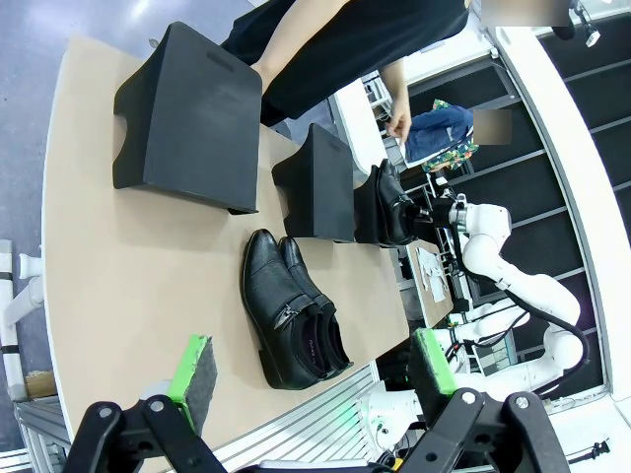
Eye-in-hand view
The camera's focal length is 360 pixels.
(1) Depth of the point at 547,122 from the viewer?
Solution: It's 3.920 metres away.
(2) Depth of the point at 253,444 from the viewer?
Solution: It's 0.637 metres away.
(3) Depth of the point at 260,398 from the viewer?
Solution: It's 0.513 metres away.
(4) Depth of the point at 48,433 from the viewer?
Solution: It's 0.600 metres away.
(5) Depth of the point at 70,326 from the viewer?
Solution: It's 0.299 metres away.
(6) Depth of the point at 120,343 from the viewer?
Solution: It's 0.347 metres away.
